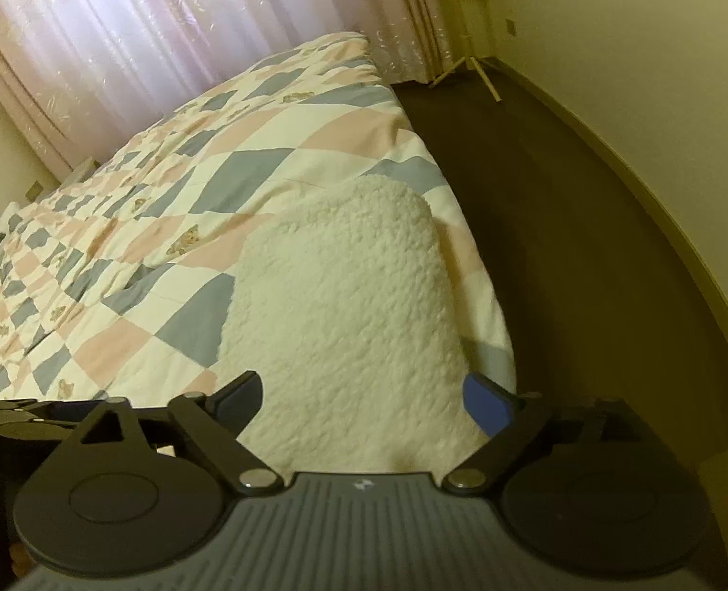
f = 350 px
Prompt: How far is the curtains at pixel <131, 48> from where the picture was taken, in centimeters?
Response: 129.6 cm

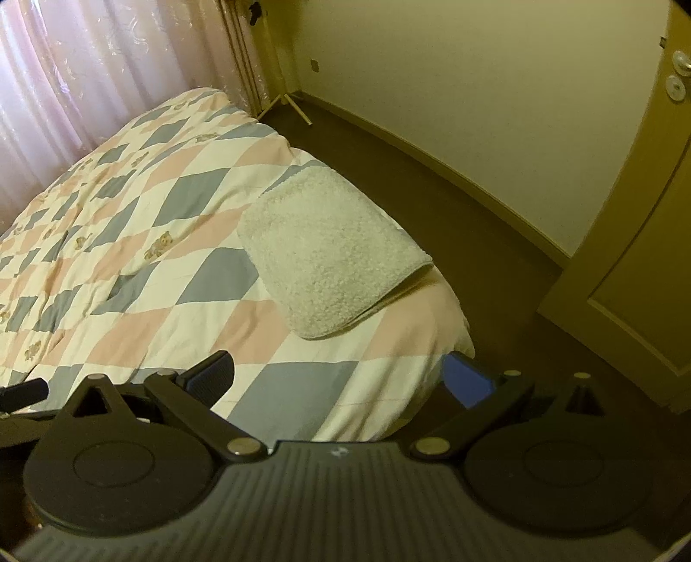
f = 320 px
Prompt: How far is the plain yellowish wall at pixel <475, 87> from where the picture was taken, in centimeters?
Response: 105.3 cm

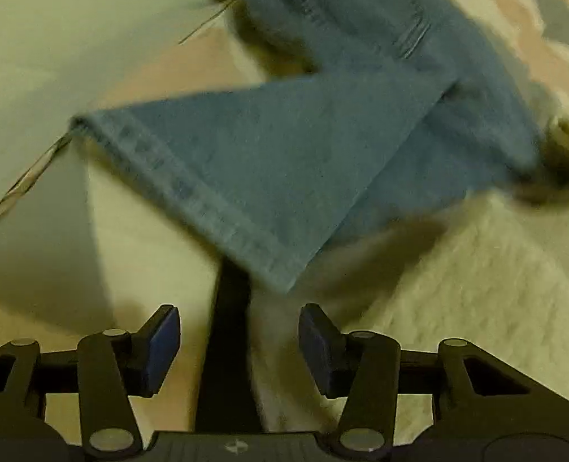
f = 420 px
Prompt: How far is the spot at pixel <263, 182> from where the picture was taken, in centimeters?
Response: 21.9 cm

